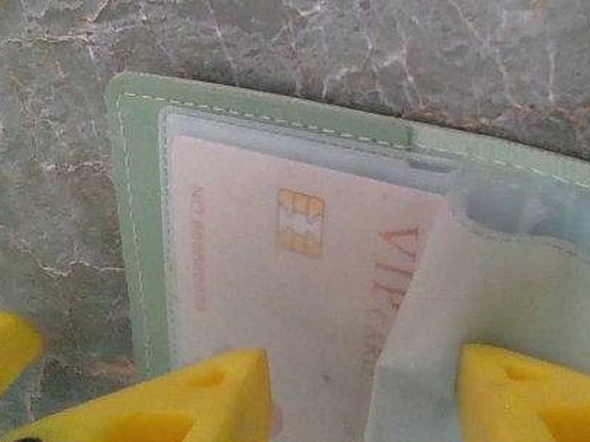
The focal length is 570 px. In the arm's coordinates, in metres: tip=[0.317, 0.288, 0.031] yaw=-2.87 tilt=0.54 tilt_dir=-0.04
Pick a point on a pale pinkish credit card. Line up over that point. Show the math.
Pale pinkish credit card: at (293, 260)
Going straight down, the gripper lands at: (375, 354)
Offset right in the image ≈ -0.015 m
Offset up in the image ≈ 0.016 m
Image right, in the arm's axes = (cos(yaw), sin(yaw)) = (cos(-2.87), sin(-2.87)) = (-0.963, -0.268)
Image up, in the arm's axes = (-sin(yaw), cos(yaw)) = (0.268, -0.963)
Move = offset right × image right + offset up × image up = -0.015 × (-0.963, -0.268) + 0.016 × (0.268, -0.963) = (0.019, -0.011) m
Goal = tip + move = (0.317, 0.288) + (0.019, -0.011) = (0.336, 0.277) m
Distance to move = √(0.019² + (-0.011)²) = 0.022 m
Lined up already (within 0.02 m)? 0.022 ≥ 0.02, so no
